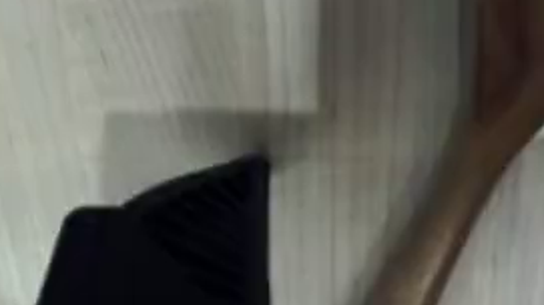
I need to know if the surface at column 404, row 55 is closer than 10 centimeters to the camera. Nope.
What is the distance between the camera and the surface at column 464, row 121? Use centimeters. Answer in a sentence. The surface at column 464, row 121 appears at a camera distance of 20.0 centimeters.
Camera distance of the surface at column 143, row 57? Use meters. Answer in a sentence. Seen from the camera, the surface at column 143, row 57 lies at a depth of 0.195 meters.
